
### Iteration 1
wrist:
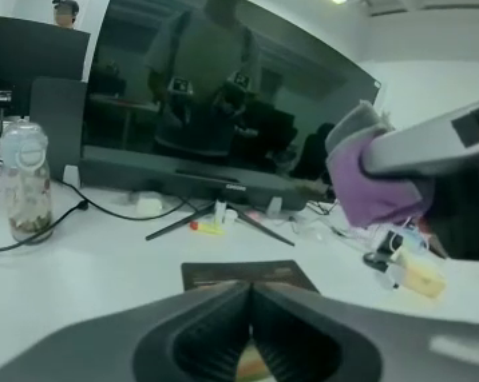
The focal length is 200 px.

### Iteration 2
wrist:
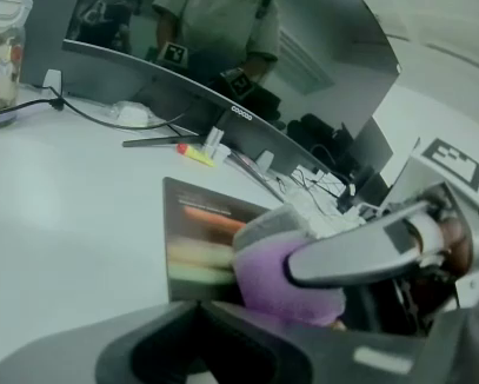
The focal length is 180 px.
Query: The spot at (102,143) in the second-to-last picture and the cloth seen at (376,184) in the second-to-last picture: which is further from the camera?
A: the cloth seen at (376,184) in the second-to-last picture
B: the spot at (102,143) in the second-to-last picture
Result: B: the spot at (102,143) in the second-to-last picture
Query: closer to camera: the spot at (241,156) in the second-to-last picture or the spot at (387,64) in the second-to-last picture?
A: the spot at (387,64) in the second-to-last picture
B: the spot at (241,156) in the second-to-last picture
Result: B: the spot at (241,156) in the second-to-last picture
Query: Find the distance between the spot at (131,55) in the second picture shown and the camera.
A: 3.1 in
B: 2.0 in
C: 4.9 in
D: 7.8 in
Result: D: 7.8 in
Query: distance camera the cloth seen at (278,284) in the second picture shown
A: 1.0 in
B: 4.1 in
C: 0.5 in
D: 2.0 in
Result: B: 4.1 in
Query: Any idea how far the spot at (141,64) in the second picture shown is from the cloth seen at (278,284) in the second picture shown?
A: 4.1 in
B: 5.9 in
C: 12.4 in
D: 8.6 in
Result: C: 12.4 in
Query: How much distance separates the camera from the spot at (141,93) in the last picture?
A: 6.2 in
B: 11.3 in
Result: B: 11.3 in
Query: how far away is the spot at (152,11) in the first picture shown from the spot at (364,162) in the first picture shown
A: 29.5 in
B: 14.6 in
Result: B: 14.6 in
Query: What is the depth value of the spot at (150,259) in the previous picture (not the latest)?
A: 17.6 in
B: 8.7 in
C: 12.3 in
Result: C: 12.3 in
